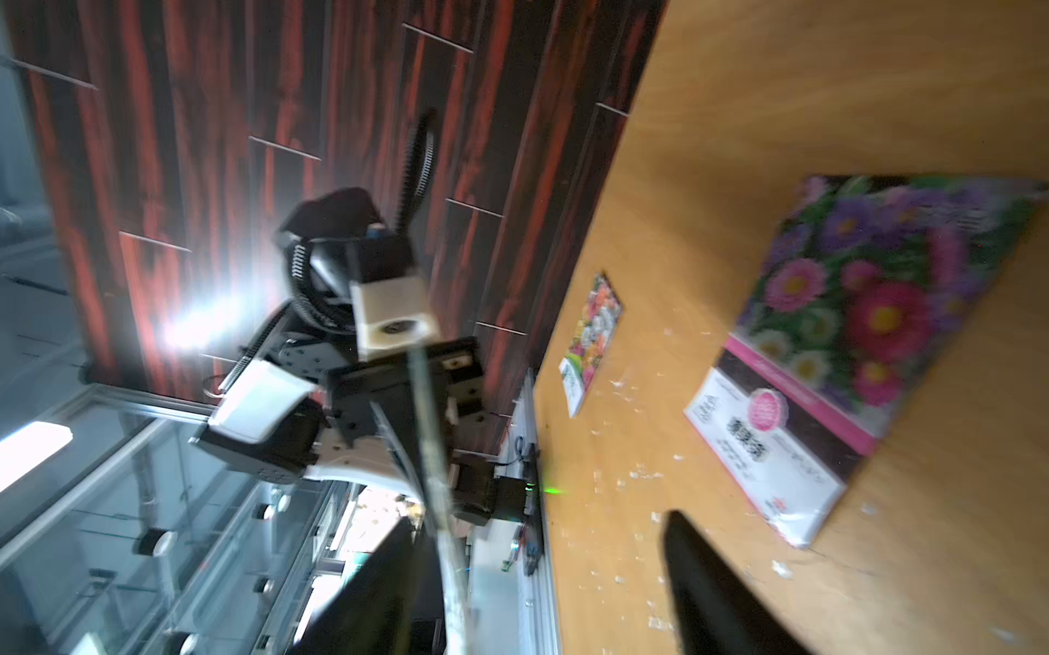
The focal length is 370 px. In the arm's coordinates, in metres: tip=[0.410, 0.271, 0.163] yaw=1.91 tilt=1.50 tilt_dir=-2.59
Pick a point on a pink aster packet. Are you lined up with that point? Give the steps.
Pink aster packet: at (823, 351)
Where the gripper would land, going straight down: (962, 605)
Gap right in the image ≈ 0.018 m, after correcting for the viewing angle (in raw pixels, the point is left of the landing spot)
Gap up in the image ≈ 0.101 m
Image right, in the arm's axes = (cos(yaw), sin(yaw)) = (cos(1.91), sin(1.91)) = (-0.333, 0.943)
Image up, in the arm's axes = (-sin(yaw), cos(yaw)) = (-0.943, -0.333)
Move = gap right × image right + gap up × image up = 0.018 × (-0.333, 0.943) + 0.101 × (-0.943, -0.333) = (-0.101, -0.017) m
Goal = tip + move = (0.410, 0.271) + (-0.101, -0.017) = (0.309, 0.254) m
Length of the move = √((-0.101)² + (-0.017)²) = 0.102 m
Lined up (within 0.02 m)? 0.102 ≥ 0.02, so no
